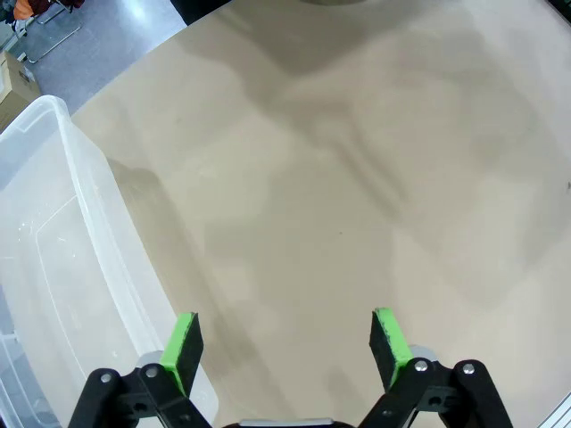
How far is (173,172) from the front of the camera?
28.8 centimetres

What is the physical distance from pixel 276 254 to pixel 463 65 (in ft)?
0.89

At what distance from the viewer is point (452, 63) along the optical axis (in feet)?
0.91

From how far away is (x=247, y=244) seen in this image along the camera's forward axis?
26.7cm

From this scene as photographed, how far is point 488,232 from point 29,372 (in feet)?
1.67

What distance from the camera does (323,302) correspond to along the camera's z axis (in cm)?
25.2

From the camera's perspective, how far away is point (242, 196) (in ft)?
0.90

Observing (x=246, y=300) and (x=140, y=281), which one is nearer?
(x=140, y=281)

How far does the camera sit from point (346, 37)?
29.5 cm

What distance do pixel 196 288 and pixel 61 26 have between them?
2534 mm

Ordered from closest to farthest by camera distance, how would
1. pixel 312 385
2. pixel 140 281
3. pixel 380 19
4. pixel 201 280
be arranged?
1. pixel 140 281
2. pixel 312 385
3. pixel 201 280
4. pixel 380 19

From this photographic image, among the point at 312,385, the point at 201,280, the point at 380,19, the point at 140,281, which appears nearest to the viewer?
the point at 140,281

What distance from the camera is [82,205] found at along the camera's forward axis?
18.2 cm

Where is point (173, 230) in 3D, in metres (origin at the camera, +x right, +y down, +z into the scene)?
(-0.101, 0.011, 0.277)

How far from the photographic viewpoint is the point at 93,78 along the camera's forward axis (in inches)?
56.82

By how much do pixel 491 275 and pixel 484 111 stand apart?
158 mm

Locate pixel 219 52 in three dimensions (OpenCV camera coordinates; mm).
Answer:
(-71, -178, 310)

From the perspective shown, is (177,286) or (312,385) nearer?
(312,385)

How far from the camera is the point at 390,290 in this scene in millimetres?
248

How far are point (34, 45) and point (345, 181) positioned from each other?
2697 mm

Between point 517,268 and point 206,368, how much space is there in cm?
29.0

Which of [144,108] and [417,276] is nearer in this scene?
[417,276]

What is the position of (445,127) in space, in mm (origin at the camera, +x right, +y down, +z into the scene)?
(148, -84, 266)
